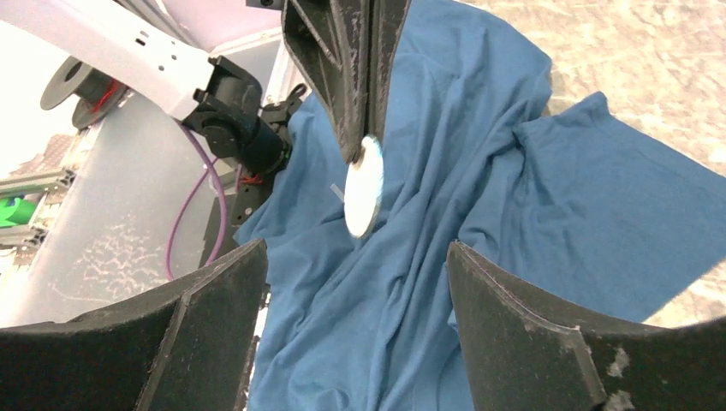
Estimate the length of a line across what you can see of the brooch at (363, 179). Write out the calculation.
Physical span ≈ 4.2 cm
Endpoints: (358, 238), (368, 135)
Span in pixels = √((368 − 358)² + (238 − 135)²) = 103 px
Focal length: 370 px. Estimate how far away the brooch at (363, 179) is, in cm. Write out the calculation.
Distance from the camera = focal length × physical span / span in pixels = 370 × 4.2 / 103 = 15.1 cm
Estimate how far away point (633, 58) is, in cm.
39.0
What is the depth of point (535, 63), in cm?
42.5
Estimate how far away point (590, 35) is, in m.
0.422
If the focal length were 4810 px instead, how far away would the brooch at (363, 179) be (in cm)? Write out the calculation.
Distance from the camera = focal length × physical span / span in pixels = 4810 × 4.2 / 103 = 196.1 cm
